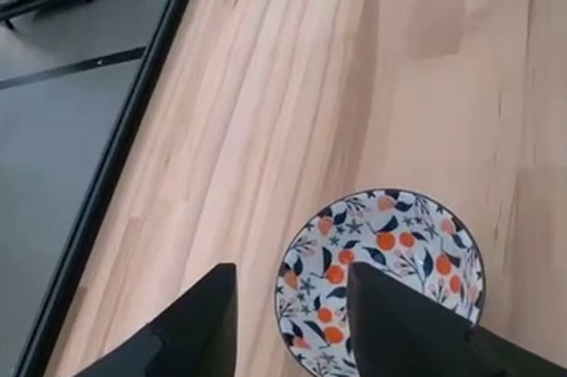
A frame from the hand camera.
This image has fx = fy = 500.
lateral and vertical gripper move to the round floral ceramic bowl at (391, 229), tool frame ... 80 millimeters to the right and 70 millimeters down.
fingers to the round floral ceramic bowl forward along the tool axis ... 199 millimeters.
